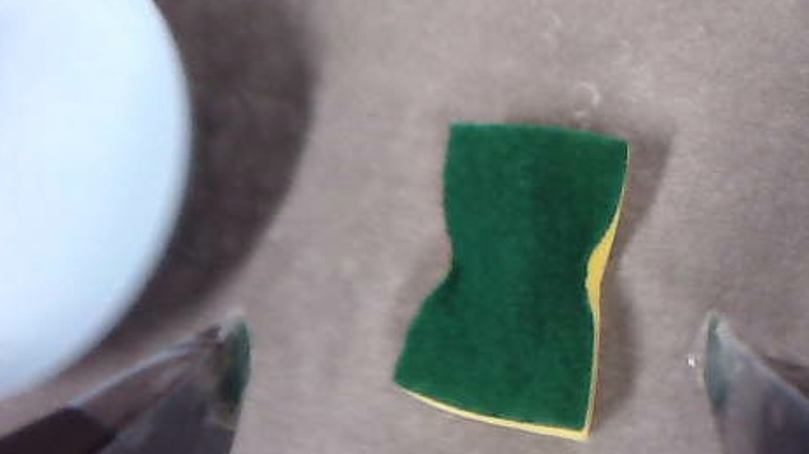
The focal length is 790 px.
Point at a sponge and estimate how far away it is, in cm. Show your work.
Pixel: (505, 336)
Endpoints: (488, 421), (540, 126)
Apparent size = sqrt((540 - 488)^2 + (421 - 126)^2) = 300 px
Actual size: about 10.1 cm
Distance from the camera = focal length * actual size / apparent size = 790 * 10.1 / 300 = 26.6 cm
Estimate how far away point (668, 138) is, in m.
0.300
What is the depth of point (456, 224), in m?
0.282
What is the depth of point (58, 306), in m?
0.345
